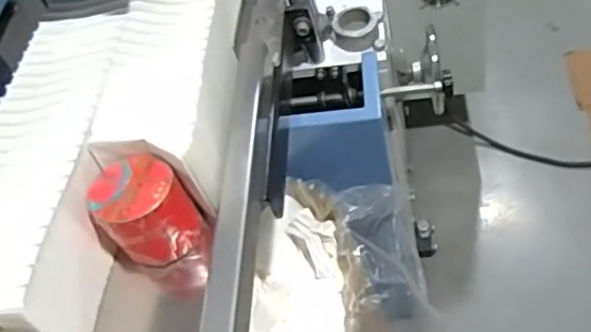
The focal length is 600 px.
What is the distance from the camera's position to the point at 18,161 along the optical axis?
0.680m

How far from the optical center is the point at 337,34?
1043mm

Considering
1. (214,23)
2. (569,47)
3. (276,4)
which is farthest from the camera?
(569,47)

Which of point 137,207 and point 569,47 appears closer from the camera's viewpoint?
point 137,207

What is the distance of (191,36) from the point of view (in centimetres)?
74.2

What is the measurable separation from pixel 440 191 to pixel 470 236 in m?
0.157

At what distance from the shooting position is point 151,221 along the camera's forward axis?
64.2 cm

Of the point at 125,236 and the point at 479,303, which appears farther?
the point at 479,303

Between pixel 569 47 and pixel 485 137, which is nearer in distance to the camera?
pixel 485 137

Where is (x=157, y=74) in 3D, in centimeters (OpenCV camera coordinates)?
(-14.7, -10.3, 71.6)

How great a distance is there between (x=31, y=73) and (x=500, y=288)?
3.781ft

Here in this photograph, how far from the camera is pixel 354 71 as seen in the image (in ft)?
3.341

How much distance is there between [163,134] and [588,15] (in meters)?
1.760

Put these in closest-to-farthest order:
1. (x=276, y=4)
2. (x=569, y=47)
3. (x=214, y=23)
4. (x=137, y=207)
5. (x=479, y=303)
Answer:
(x=137, y=207), (x=214, y=23), (x=276, y=4), (x=479, y=303), (x=569, y=47)

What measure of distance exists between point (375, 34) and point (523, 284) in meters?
0.811

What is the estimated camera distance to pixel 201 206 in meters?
0.733

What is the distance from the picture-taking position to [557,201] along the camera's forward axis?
5.024ft

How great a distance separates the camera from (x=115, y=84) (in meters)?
0.725

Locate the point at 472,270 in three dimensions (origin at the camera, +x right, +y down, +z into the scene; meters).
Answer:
(0.463, 0.271, 1.511)

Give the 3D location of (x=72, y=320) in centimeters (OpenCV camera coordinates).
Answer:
(-20.6, 14.9, 64.0)

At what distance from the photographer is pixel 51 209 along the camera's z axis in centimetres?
62.5

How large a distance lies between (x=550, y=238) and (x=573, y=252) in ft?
0.231

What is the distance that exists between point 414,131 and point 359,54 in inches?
29.82
